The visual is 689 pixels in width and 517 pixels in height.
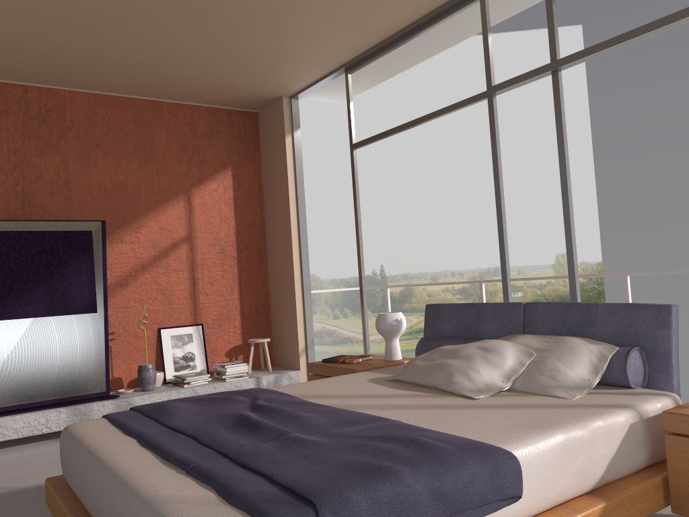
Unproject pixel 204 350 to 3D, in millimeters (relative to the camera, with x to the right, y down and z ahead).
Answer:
(-1447, 947, 6153)

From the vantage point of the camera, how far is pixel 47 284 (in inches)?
198

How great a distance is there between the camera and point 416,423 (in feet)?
7.68

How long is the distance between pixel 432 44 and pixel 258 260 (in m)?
2.95

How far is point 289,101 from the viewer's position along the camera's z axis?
6.35 m

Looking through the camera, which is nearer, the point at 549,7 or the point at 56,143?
the point at 549,7

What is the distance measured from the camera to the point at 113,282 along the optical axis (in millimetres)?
5751

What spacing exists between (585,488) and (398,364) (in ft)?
6.75

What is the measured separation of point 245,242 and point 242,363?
4.59 ft

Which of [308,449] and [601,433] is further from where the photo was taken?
[601,433]

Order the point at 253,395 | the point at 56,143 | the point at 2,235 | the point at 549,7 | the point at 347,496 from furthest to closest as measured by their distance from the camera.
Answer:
the point at 56,143
the point at 2,235
the point at 549,7
the point at 253,395
the point at 347,496

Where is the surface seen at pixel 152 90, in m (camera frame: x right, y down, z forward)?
(-1.89, -1.65, 5.87)

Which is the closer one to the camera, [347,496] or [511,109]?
[347,496]

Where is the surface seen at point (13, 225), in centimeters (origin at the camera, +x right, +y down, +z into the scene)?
(-275, -27, 496)

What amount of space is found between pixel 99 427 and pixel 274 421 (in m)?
0.87

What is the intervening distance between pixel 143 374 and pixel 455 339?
3.16 meters

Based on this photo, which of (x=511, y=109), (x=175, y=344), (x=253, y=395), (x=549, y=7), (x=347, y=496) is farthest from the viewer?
(x=511, y=109)

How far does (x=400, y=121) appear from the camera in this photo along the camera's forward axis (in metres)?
23.2

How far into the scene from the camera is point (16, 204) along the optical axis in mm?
5330

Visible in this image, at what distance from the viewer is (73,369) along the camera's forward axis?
5065 mm

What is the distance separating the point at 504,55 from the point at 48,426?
22.0 m

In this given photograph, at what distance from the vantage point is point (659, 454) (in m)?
2.44

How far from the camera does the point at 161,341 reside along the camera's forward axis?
5.94 meters
